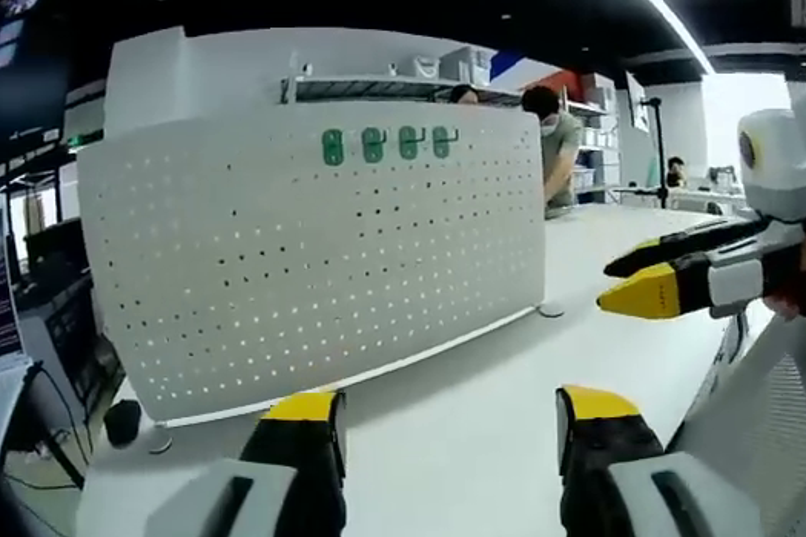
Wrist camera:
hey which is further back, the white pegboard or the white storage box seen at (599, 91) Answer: the white storage box
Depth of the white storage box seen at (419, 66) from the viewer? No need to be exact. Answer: 2.62 m
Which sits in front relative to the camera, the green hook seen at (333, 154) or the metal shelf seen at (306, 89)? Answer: the green hook
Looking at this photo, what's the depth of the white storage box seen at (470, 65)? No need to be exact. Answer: 2.78 m
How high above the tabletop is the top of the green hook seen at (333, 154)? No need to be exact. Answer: 0.33 m
